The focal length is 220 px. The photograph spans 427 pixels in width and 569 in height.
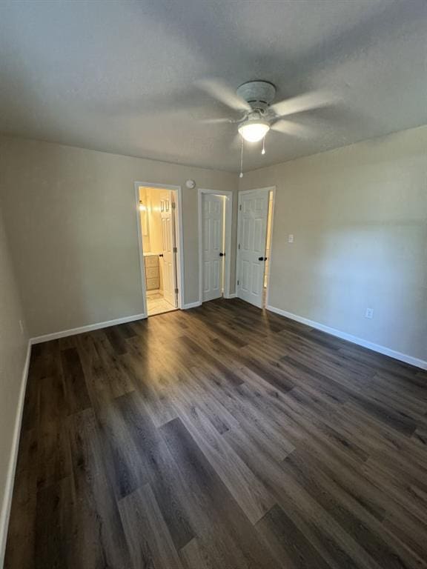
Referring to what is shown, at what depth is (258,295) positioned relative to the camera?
4.37 m

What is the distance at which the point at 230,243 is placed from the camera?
459cm

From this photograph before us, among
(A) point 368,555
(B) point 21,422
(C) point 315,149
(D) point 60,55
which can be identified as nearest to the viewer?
(A) point 368,555

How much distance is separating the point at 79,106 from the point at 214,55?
125 centimetres

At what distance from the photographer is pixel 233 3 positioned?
0.99 meters

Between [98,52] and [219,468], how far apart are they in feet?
8.64

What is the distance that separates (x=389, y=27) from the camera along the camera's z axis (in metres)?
1.12

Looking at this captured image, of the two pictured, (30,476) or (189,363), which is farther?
(189,363)

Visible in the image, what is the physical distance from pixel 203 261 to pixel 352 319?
8.64ft

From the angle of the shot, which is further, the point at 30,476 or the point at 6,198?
the point at 6,198

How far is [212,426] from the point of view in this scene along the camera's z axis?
1.78 metres

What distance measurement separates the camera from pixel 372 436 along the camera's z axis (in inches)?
67.2

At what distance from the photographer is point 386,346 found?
276 centimetres

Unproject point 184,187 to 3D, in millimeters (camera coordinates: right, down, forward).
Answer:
(-481, -1642, 3779)

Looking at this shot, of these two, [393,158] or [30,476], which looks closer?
[30,476]

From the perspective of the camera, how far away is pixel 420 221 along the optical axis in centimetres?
237

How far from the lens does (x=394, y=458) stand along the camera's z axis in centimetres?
155

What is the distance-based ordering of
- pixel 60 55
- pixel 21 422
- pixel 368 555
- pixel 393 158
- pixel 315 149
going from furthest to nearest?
pixel 315 149 → pixel 393 158 → pixel 21 422 → pixel 60 55 → pixel 368 555

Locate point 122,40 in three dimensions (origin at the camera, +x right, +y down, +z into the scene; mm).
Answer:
(-485, -1303, 1197)

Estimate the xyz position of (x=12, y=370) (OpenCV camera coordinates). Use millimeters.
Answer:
(-1638, 703, 1826)

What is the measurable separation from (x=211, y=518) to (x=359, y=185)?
3.46 meters

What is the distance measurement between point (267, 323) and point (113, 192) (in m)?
3.05

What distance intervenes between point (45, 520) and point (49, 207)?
2957 mm
